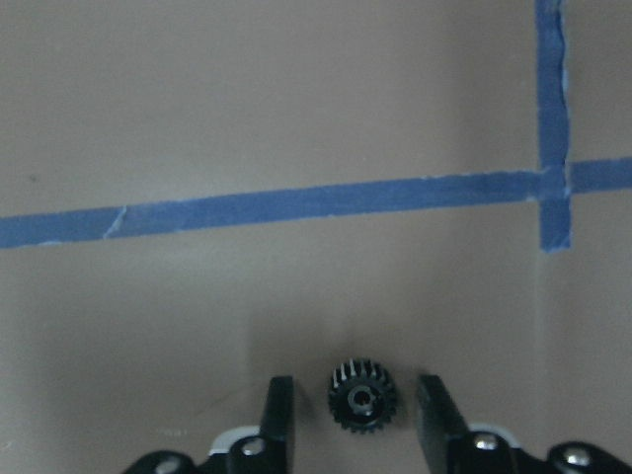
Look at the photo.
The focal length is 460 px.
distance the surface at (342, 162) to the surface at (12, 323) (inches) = 4.8
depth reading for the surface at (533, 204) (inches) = 5.7
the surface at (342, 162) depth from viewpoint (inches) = 5.7
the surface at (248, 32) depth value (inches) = 5.5
